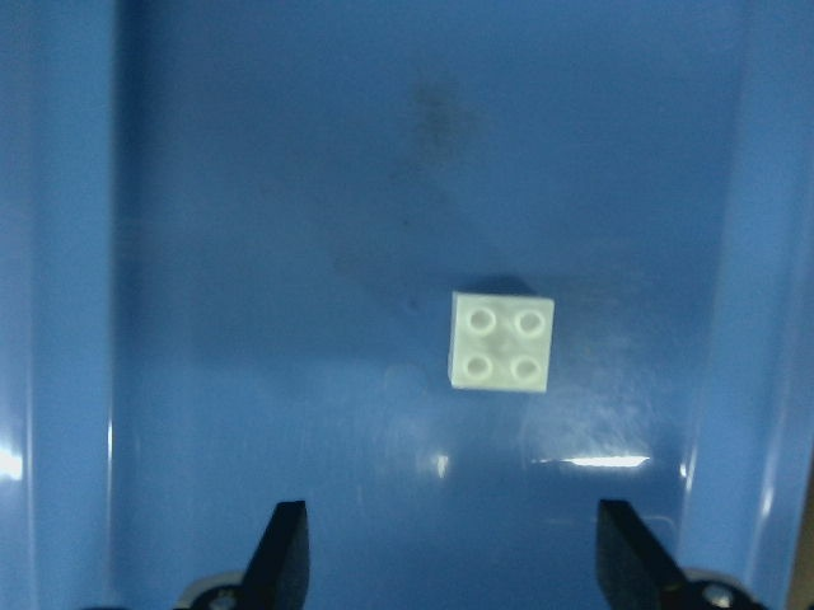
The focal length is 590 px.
Input: Is the gripper's aim off the block by no more than 20 mm? Yes or no?
Output: no
Input: What's the along-axis gap between the gripper tips and the block (millimetres)?
Output: roughly 55 mm
